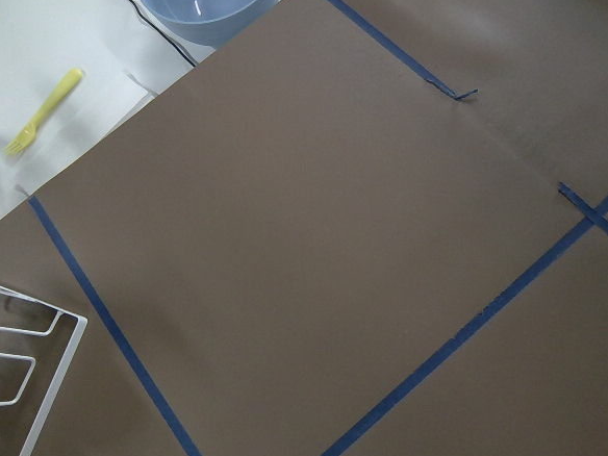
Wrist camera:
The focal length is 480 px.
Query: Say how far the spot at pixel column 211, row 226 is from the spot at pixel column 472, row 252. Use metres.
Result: Around 0.248 metres.
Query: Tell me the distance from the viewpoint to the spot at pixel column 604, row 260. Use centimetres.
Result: 41.6 centimetres, roughly.
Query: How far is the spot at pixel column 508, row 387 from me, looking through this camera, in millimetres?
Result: The spot at pixel column 508, row 387 sits about 397 millimetres away.
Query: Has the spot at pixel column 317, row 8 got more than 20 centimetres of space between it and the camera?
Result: Yes
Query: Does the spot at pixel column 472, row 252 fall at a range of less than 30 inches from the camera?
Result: Yes
